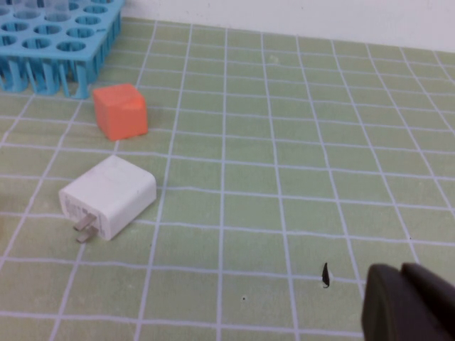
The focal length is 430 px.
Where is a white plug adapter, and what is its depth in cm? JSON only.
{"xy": [108, 195], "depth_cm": 30.4}
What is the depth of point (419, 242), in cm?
34.0
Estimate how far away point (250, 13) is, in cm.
59.0
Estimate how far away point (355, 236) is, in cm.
33.8
